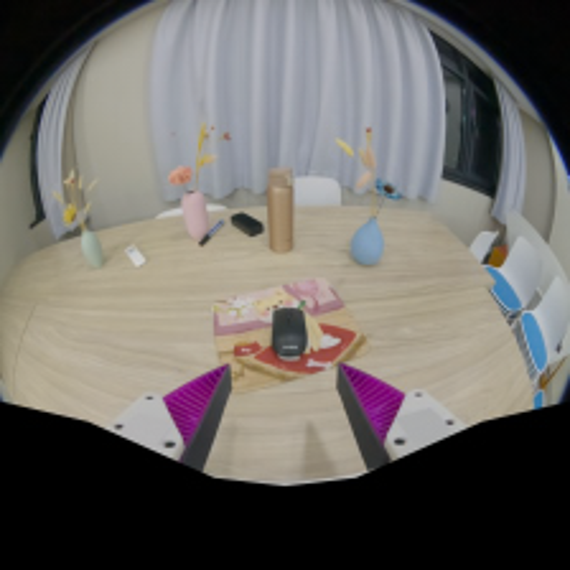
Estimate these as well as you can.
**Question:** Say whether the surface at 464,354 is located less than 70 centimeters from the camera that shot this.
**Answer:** yep

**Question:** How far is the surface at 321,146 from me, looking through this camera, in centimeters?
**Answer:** I'd say 98.1 centimeters.

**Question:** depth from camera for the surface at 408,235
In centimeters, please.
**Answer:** About 68.6 centimeters from the camera.

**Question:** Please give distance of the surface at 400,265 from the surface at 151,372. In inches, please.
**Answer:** Looks like 25.1 inches.

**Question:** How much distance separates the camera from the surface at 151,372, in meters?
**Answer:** 0.318 meters.

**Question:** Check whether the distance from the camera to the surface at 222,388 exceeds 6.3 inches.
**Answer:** nope

